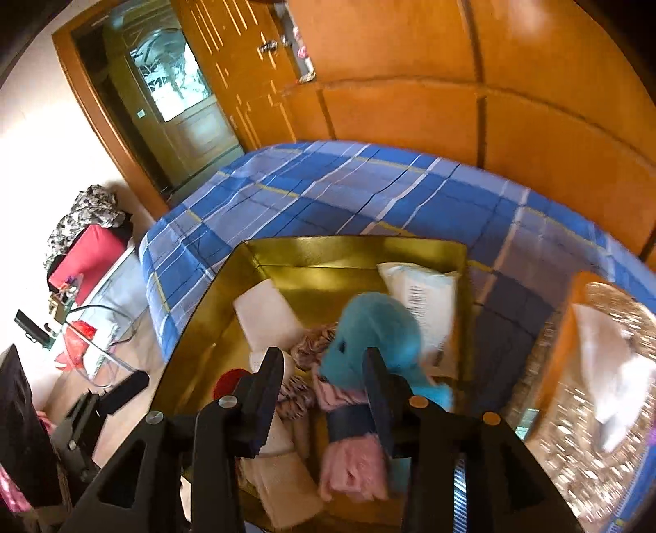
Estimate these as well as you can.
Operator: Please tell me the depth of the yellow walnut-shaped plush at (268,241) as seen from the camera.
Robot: I don't see any yellow walnut-shaped plush in this image.
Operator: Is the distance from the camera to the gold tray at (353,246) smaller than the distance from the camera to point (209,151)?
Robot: Yes
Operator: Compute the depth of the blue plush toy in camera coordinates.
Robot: Approximately 13.4 cm
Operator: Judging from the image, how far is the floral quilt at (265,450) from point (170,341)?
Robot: This photo doesn't show any floral quilt.
